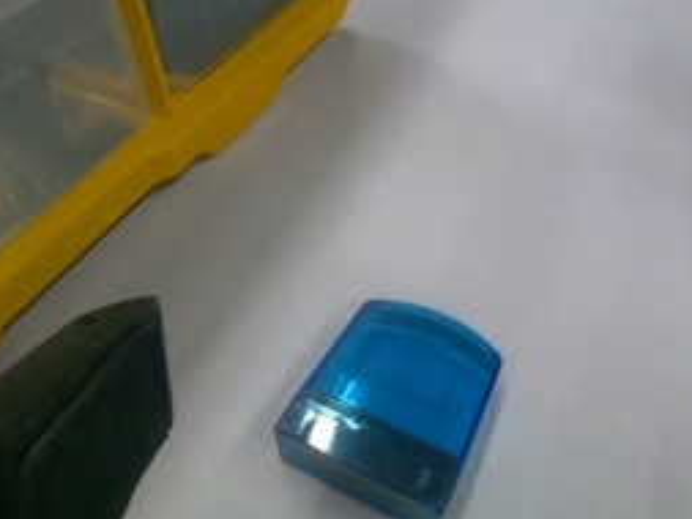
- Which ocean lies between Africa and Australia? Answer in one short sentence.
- The Indian Ocean lies between Africa and Australia.
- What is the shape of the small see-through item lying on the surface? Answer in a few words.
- Roughly rectangular with one curved end
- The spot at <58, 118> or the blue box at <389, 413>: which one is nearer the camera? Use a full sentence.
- In the depth comparison of the spot at <58, 118> and the blue box at <389, 413>, the closer one is the blue box.
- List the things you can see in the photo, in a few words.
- Blue plastic case, yellow-framed clear container, dark gripper finger, white surface
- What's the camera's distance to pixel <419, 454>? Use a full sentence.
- Relative to the camera, pixel <419, 454> sits at a depth of 15.7 cm.
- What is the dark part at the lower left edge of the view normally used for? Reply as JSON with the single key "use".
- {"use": "gripping and holding objects"}
